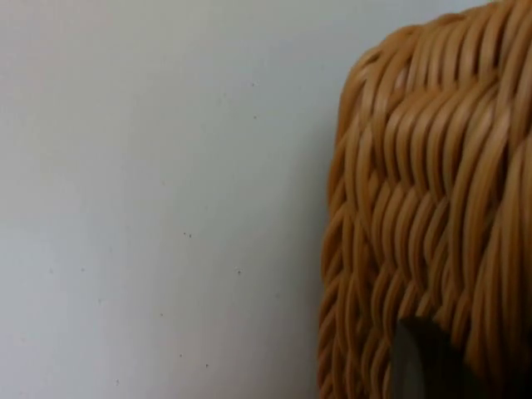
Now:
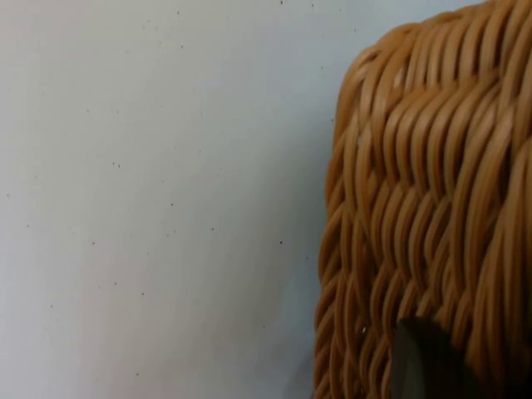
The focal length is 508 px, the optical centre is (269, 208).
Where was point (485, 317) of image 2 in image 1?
on the gripper
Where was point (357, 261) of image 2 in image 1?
moved
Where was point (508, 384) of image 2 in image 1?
on the gripper
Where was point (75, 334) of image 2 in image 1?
out of view
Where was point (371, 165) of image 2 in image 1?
moved
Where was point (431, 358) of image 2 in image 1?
on the gripper
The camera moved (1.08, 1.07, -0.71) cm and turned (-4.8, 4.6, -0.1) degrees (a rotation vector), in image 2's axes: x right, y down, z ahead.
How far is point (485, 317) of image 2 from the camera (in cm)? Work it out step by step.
Same point in image 1: it moves with the camera, so can't triangulate
Estimated depth ≈ 10.2 cm
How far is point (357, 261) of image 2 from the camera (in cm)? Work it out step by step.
Same point in image 1: it moved, so can't triangulate
Estimated depth ≈ 14.1 cm
